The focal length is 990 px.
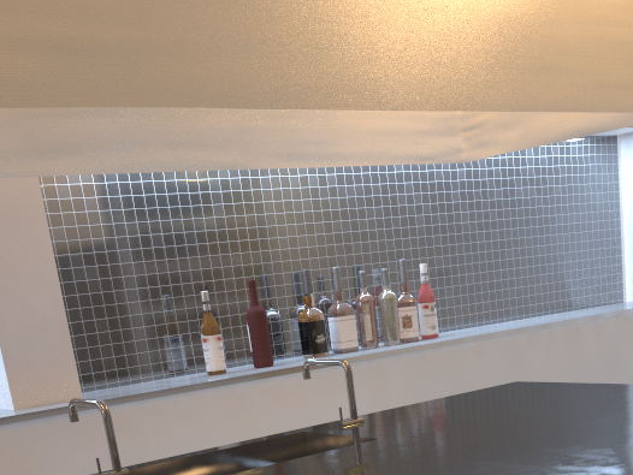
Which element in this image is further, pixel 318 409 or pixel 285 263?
pixel 285 263

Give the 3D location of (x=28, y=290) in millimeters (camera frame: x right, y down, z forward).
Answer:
(-522, 104, 1919)

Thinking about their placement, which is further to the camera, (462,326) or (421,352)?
(462,326)

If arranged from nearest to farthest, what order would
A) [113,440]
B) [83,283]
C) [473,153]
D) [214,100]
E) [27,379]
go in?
[214,100]
[113,440]
[473,153]
[27,379]
[83,283]

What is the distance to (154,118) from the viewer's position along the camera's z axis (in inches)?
57.0

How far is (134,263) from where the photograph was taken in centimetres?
218

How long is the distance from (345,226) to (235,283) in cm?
34

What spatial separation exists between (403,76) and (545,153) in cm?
187

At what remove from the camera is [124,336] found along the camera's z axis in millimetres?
2145

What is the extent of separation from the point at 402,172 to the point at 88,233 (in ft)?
2.73

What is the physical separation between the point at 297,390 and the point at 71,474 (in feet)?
1.70

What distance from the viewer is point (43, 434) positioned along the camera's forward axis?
1809 mm

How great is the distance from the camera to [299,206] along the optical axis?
95.5 inches

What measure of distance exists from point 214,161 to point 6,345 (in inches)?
25.5

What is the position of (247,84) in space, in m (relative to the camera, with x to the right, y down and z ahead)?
(-0.06, -0.13, 1.02)

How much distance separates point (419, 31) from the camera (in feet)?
3.74

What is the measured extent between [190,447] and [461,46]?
108cm

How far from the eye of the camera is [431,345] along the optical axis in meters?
2.33

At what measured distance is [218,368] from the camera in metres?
2.13

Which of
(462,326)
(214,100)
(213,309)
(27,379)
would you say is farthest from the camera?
(462,326)

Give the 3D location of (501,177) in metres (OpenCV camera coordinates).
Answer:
(0.49, -0.15, 2.80)

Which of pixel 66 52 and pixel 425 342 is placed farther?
pixel 425 342

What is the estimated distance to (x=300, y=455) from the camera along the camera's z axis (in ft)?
4.97
